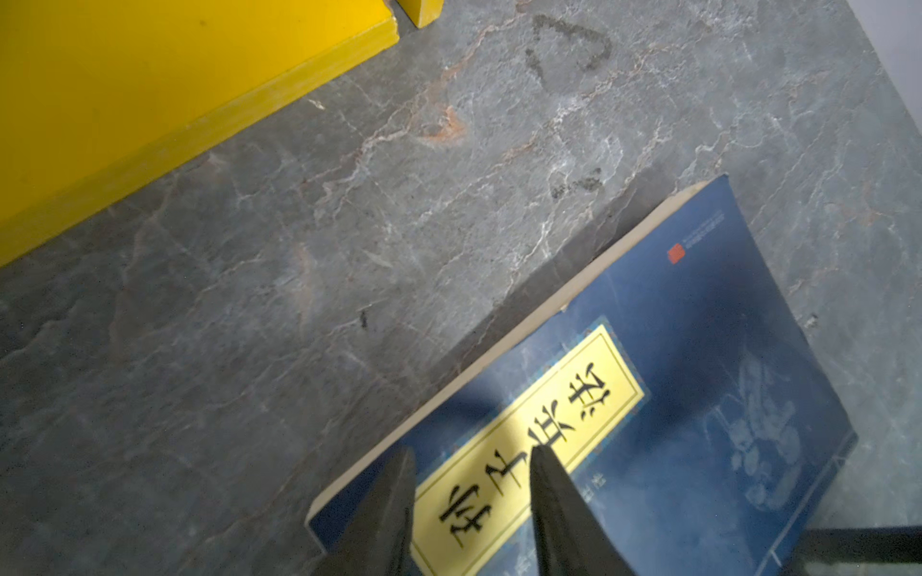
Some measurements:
- If you convert top-origin pixel y to y-up coordinates using y' = height - y, which has the smaller y', the dark-covered book @ (x=661, y=373) or the yellow label @ (x=472, y=509)?
- the yellow label
- Looking from the bottom of the picture upward, is the dark-covered book @ (x=661, y=373) seen earlier than the yellow label @ (x=472, y=509)?
- no
- If you removed whichever of the dark-covered book @ (x=661, y=373) or the yellow label @ (x=472, y=509) is further left in the image, which would remain?
- the dark-covered book
- Told to pick the object farther left in the photo, which should the robot choose: the yellow label @ (x=472, y=509) or the dark-covered book @ (x=661, y=373)?
- the yellow label
